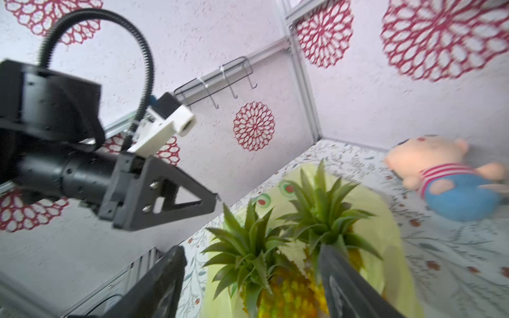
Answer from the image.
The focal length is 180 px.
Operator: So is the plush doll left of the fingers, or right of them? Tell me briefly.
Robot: Right.
